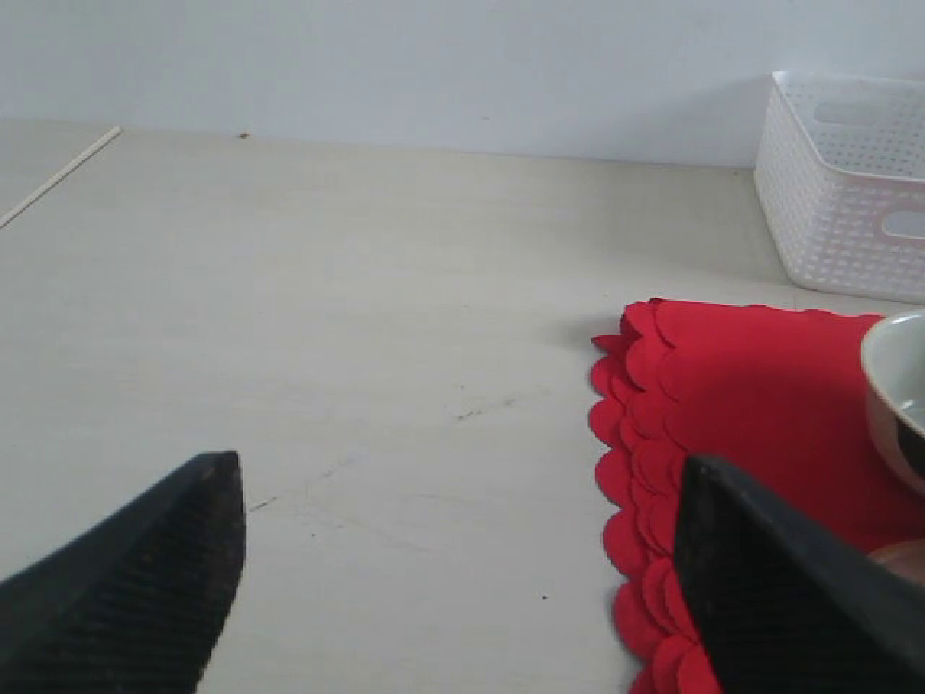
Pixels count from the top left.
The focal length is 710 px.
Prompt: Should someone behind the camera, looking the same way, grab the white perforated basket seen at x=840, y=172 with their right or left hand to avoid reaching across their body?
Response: right

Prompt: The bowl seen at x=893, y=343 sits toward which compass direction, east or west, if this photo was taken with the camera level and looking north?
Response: east

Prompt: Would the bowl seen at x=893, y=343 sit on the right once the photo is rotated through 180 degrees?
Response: no

